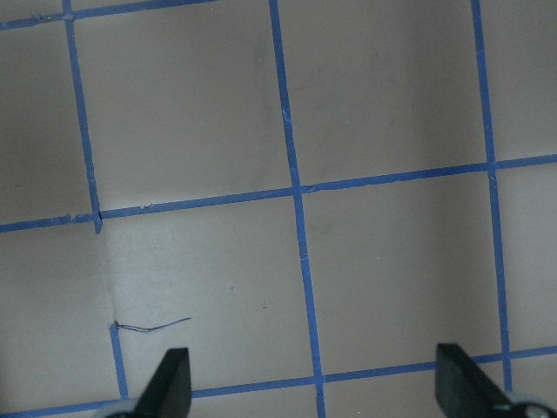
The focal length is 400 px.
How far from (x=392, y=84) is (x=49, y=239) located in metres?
0.46

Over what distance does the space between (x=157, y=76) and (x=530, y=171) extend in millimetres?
465

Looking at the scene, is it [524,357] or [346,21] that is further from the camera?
[524,357]

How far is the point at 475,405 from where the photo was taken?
11.5 cm

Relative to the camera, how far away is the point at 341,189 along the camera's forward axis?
49.3 centimetres

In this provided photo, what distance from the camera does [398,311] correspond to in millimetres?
505

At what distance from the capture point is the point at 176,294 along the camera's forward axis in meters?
0.50

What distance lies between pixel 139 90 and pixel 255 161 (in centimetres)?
16.2

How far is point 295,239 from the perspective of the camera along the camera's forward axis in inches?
19.61

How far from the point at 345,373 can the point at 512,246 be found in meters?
0.26

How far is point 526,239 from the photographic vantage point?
498 millimetres

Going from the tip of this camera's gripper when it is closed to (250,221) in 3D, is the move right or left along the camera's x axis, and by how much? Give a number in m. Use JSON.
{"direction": "left", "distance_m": 0.049}

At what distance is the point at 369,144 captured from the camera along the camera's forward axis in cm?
48.9

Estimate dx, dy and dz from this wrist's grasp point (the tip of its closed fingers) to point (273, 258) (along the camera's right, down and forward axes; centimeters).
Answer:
(-2.0, 0.3, 34.0)

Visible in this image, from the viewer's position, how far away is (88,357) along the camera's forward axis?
509 millimetres

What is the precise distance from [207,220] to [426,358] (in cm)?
32.4

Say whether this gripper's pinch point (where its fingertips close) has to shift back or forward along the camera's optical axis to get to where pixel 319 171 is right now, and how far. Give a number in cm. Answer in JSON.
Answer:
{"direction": "forward", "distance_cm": 33.2}

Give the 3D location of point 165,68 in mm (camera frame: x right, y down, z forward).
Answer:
(-136, -168, 482)

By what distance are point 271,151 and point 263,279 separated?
0.518ft

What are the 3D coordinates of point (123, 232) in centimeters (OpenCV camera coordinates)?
(-19.3, 2.8, 49.7)

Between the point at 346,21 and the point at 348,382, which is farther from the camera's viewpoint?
the point at 348,382

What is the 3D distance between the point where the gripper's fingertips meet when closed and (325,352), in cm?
37.2

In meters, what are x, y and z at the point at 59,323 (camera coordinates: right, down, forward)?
(-0.277, 0.143, 0.506)

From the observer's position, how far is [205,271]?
50.1 centimetres
